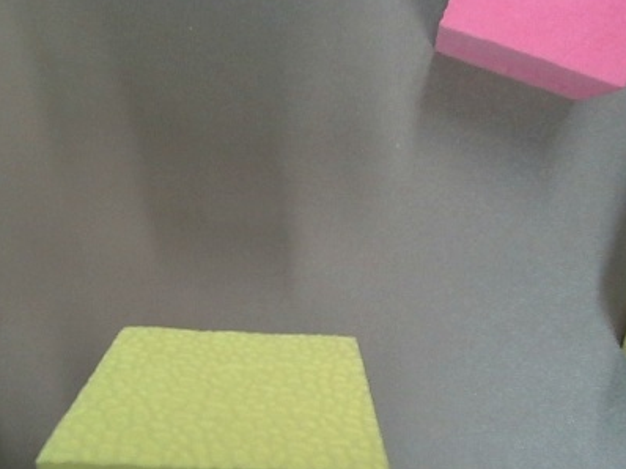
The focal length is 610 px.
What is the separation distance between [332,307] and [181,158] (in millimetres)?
97

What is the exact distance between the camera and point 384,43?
0.259m

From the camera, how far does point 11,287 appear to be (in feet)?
0.992

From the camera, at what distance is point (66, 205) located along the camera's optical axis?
0.291m

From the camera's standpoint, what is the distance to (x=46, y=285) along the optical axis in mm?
299

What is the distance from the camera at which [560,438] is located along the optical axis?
0.274 metres

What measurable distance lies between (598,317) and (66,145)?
0.251 m

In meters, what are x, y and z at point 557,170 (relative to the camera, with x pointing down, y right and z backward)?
(-0.025, 0.098, -0.258)

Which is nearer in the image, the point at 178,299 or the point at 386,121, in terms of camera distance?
the point at 386,121

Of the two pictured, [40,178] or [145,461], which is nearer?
[145,461]

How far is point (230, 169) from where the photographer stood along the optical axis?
0.277m

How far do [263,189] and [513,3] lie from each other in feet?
0.412

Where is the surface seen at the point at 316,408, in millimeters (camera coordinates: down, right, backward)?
(35, 1, -122)

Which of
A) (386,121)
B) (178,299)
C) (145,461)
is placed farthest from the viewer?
(178,299)

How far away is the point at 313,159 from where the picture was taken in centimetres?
27.1

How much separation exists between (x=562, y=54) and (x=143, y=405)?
16.0cm

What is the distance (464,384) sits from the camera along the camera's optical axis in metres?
0.277

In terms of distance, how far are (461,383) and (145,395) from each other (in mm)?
191

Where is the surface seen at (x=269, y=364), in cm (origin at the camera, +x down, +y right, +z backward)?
(3.0, -1.0, -13.8)

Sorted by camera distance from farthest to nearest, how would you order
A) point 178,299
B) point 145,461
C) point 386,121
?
point 178,299 > point 386,121 > point 145,461

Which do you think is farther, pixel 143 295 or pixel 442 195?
pixel 143 295

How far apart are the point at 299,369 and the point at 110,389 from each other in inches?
1.65

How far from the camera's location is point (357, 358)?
146mm
